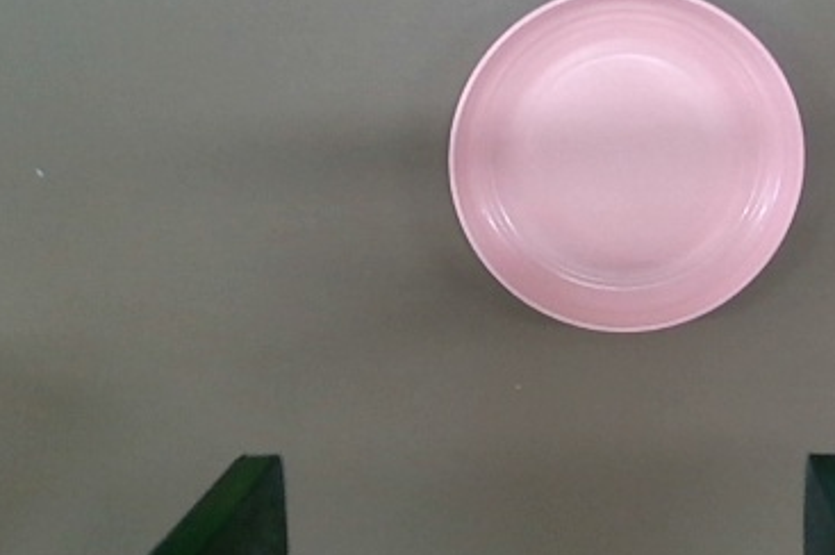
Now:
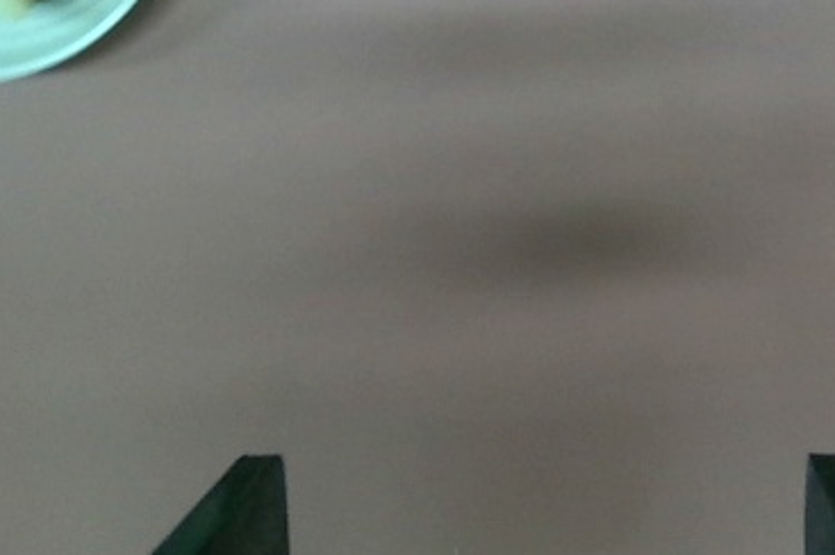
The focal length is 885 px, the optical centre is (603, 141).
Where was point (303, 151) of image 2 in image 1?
[429, 40]
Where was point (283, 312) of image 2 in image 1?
[400, 171]
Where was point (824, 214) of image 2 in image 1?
[826, 112]
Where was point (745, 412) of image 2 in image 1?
[759, 273]
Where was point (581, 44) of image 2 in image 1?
out of view
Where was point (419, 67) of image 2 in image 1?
out of view
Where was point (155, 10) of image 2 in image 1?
out of view
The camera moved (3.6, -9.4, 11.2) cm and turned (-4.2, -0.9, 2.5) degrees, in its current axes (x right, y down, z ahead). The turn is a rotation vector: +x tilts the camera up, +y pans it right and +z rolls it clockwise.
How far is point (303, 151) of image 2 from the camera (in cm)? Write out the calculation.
In image 1: (429, 40)
Lens distortion: small
With the camera's turn undone = (429, 40) rotated by (4.2, 0.9, -2.5) degrees = (436, -18)
Parallax in y = -18 - 151 = -169 px
Pixels from centre = -18 - 141 = -159 px
Depth = (focal length · move down - pixels from centre · move ahead) / parallax = (885 · (-9.4) - (-159) · 11.2) / (-169) = (-8319 - (-1780.8)) / (-169) = -6538.2 / (-169) = 38.7 cm
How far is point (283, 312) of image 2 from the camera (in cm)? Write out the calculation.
In image 1: (400, 171)
Lens distortion: small
With the camera's turn undone = (400, 171) rotated by (4.2, 0.9, -2.5) degrees = (415, 115)
Parallax in y = 115 - 312 = -197 px
Pixels from centre = 115 - 141 = -26 px
Depth = (focal length · move down - pixels from centre · move ahead) / parallax = (885 · (-9.4) - (-26) · 11.2) / (-197) = (-8319 - (-291.2)) / (-197) = -8027.8 / (-197) = 40.8 cm
